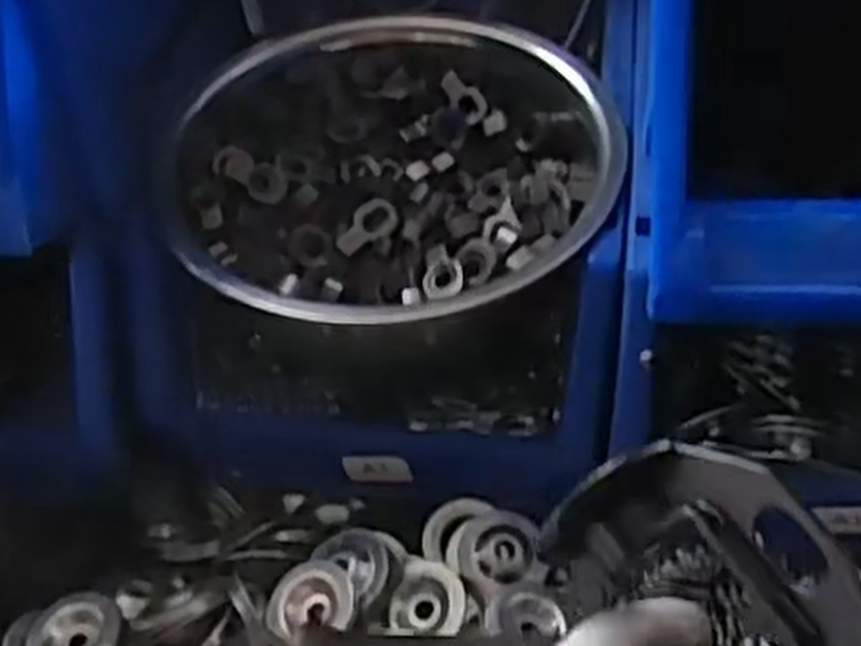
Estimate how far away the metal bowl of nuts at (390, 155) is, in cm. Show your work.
Opposite edges: (157, 199), (624, 131)
Actual size ≈ 20.8 cm
Apparent size = √((624 - 157)² + (199 - 131)²) = 472 px
Focal length ≈ 1140 px
Distance from the camera = focal length × actual size / apparent size = 1140 × 20.8 / 472 = 50.2 cm
